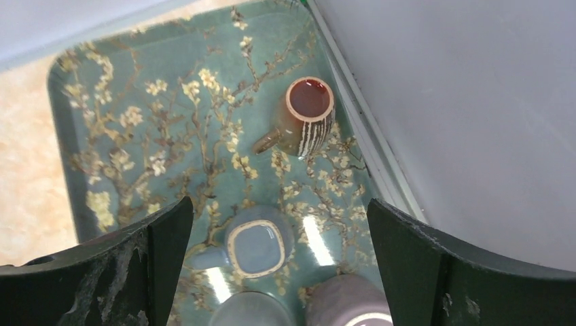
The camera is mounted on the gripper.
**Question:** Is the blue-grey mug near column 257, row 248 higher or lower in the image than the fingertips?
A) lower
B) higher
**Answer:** A

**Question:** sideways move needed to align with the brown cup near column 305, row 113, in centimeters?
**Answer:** 1.9 cm right

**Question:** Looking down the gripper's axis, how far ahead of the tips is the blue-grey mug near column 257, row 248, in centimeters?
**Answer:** 1.8 cm

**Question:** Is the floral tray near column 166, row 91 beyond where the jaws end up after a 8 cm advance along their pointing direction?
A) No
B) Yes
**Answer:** B

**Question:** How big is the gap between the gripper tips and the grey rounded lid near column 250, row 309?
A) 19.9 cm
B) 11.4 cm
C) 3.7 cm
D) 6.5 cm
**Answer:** A

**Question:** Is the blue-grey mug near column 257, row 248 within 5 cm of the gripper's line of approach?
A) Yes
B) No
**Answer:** B

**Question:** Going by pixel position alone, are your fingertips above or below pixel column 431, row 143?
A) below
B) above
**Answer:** A

